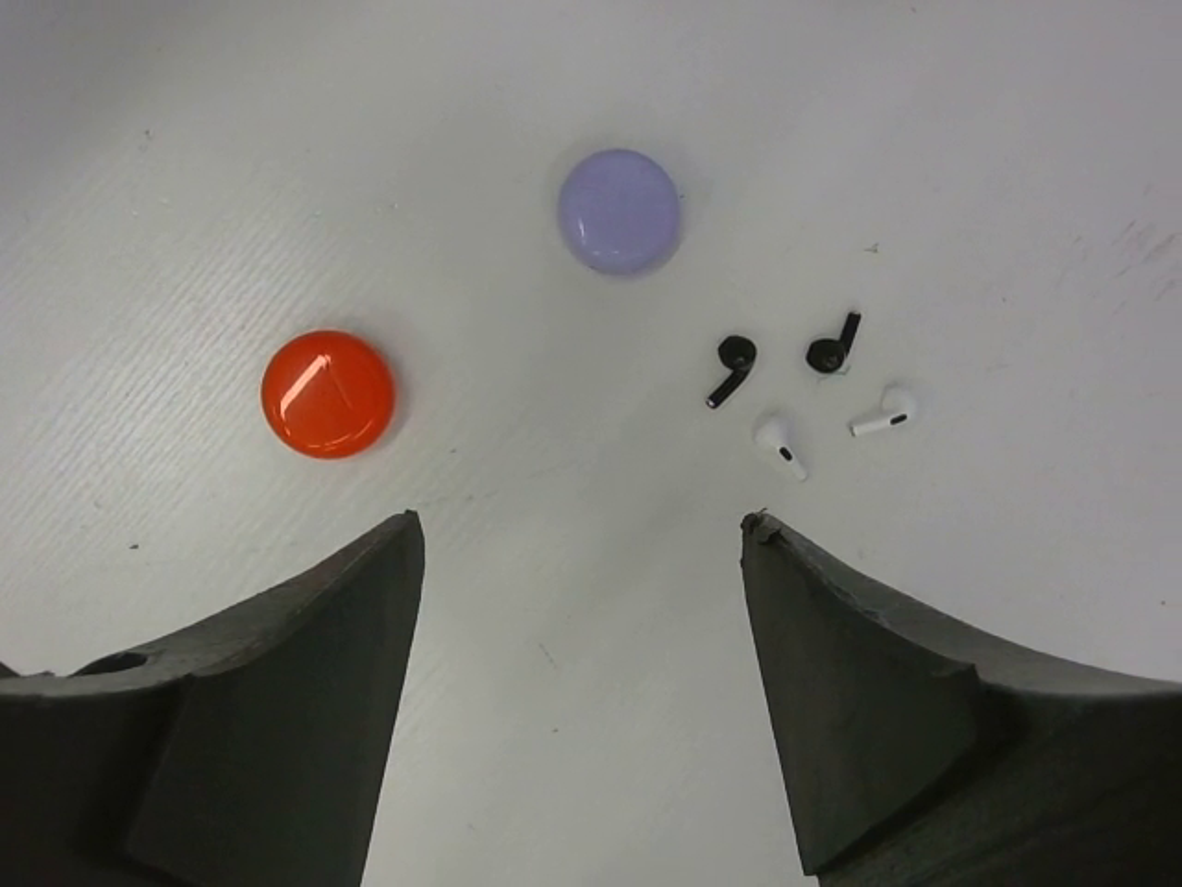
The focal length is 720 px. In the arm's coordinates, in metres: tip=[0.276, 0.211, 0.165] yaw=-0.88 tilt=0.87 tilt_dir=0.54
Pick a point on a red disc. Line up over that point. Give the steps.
Red disc: pixel (329, 392)
Going straight down, the gripper lands at: (521, 474)
Error right in the picture: about -0.073 m
Error up in the picture: about 0.033 m
Picture right, in the arm's axes = (cos(yaw), sin(yaw)) = (cos(-0.88), sin(-0.88)) = (0.637, -0.771)
Picture up, in the arm's axes = (-sin(yaw), cos(yaw)) = (0.771, 0.637)
Move = error right * picture right + error up * picture up = -0.073 * (0.637, -0.771) + 0.033 * (0.771, 0.637) = (-0.021, 0.077) m
Target = tip + move = (0.276, 0.211) + (-0.021, 0.077) = (0.255, 0.288) m
Distance to move = sqrt((-0.021)^2 + 0.077^2) = 0.080 m
Lined up before the move (within 0.02 m)? 0.080 >= 0.02, so no
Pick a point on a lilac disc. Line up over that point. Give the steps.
Lilac disc: pixel (617, 202)
Going straight down, the gripper lands at: (521, 474)
Error right in the picture: about 0.037 m
Error up in the picture: about 0.109 m
Picture right, in the arm's axes = (cos(yaw), sin(yaw)) = (cos(-0.88), sin(-0.88)) = (0.637, -0.771)
Picture up, in the arm's axes = (-sin(yaw), cos(yaw)) = (0.771, 0.637)
Move = error right * picture right + error up * picture up = 0.037 * (0.637, -0.771) + 0.109 * (0.771, 0.637) = (0.108, 0.041) m
Target = tip + move = (0.276, 0.211) + (0.108, 0.041) = (0.384, 0.252) m
Distance to move = sqrt(0.108^2 + 0.041^2) = 0.116 m
Lined up before the move (within 0.02 m)? 0.116 >= 0.02, so no
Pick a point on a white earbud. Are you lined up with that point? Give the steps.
White earbud: pixel (900, 407)
Going straight down, the gripper lands at: (521, 474)
Error right in the picture: about 0.169 m
Error up in the picture: about 0.029 m
Picture right, in the arm's axes = (cos(yaw), sin(yaw)) = (cos(-0.88), sin(-0.88)) = (0.637, -0.771)
Picture up, in the arm's axes = (-sin(yaw), cos(yaw)) = (0.771, 0.637)
Move = error right * picture right + error up * picture up = 0.169 * (0.637, -0.771) + 0.029 * (0.771, 0.637) = (0.130, -0.112) m
Target = tip + move = (0.276, 0.211) + (0.130, -0.112) = (0.406, 0.099) m
Distance to move = sqrt(0.130^2 + (-0.112)^2) = 0.172 m
Lined up (within 0.02 m)? 0.172 >= 0.02, so no
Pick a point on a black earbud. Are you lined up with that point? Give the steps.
Black earbud: pixel (735, 352)
Going straight down, the gripper lands at: (521, 474)
Error right in the picture: about 0.091 m
Error up in the picture: about 0.052 m
Picture right, in the arm's axes = (cos(yaw), sin(yaw)) = (cos(-0.88), sin(-0.88)) = (0.637, -0.771)
Picture up, in the arm's axes = (-sin(yaw), cos(yaw)) = (0.771, 0.637)
Move = error right * picture right + error up * picture up = 0.091 * (0.637, -0.771) + 0.052 * (0.771, 0.637) = (0.098, -0.037) m
Target = tip + move = (0.276, 0.211) + (0.098, -0.037) = (0.374, 0.174) m
Distance to move = sqrt(0.098^2 + (-0.037)^2) = 0.105 m
Lined up (within 0.02 m)? 0.105 >= 0.02, so no
